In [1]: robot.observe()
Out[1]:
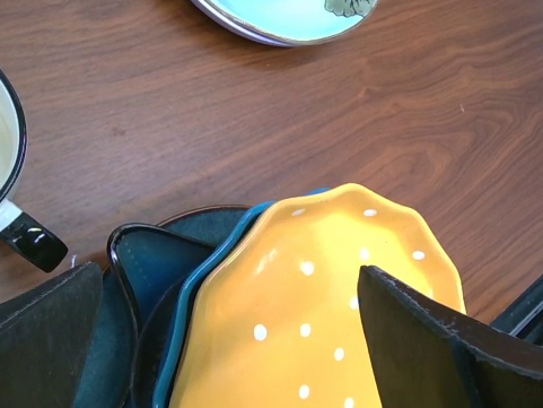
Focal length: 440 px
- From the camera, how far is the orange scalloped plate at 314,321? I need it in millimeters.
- 230 mm.
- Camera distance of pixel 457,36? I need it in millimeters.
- 485 mm.
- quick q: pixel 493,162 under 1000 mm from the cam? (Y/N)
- Y.
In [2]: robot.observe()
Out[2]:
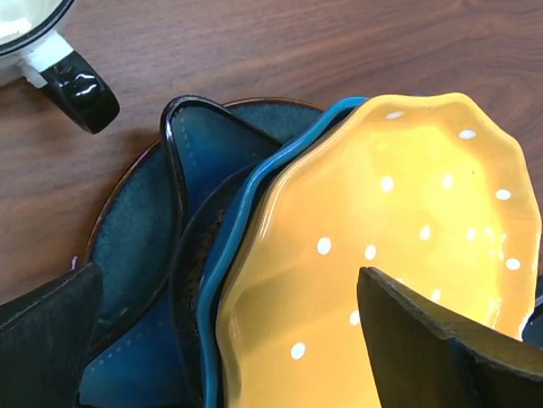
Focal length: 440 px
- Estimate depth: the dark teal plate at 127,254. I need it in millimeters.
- 212 mm.
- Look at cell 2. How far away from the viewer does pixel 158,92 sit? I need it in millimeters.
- 233 mm.
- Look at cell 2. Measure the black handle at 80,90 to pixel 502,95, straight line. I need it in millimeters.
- 350 mm.
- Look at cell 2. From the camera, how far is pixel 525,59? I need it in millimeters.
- 387 mm.
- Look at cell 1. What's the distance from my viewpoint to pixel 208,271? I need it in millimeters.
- 199 mm.
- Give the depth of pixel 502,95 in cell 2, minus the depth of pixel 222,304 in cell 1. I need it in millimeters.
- 178 mm.
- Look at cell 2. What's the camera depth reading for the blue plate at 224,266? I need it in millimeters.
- 161 mm.
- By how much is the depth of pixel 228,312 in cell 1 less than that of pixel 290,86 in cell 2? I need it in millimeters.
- 72 mm.
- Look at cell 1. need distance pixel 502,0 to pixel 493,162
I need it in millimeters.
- 217 mm.
